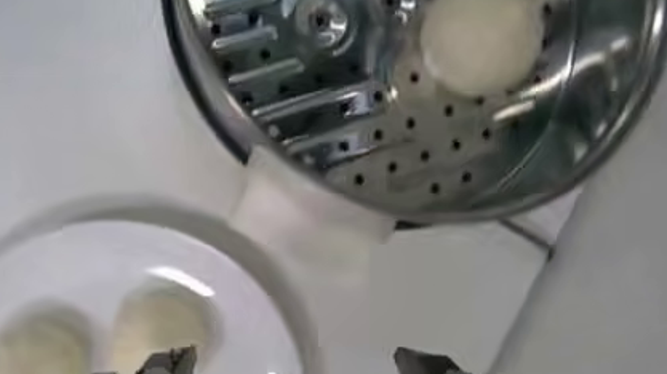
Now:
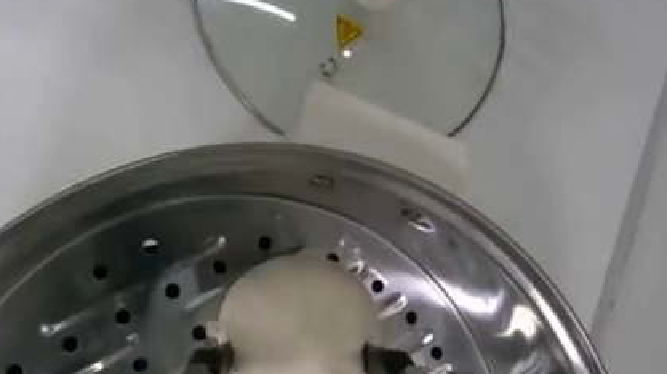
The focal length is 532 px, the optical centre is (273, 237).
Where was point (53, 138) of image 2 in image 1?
out of view
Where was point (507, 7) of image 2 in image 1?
out of view
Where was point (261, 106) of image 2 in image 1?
out of view
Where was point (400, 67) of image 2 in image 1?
out of view
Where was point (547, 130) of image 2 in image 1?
out of view
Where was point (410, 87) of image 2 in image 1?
out of view
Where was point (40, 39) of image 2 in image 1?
out of view
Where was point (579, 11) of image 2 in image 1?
out of view
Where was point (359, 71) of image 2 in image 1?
out of view
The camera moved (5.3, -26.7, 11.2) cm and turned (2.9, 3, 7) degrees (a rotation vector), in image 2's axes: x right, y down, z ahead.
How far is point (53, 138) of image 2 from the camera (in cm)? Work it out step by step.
In image 1: out of view, so can't triangulate
Depth ≈ 37.8 cm
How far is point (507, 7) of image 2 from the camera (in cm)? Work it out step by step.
In image 1: out of view, so can't triangulate
Depth ≈ 49.6 cm
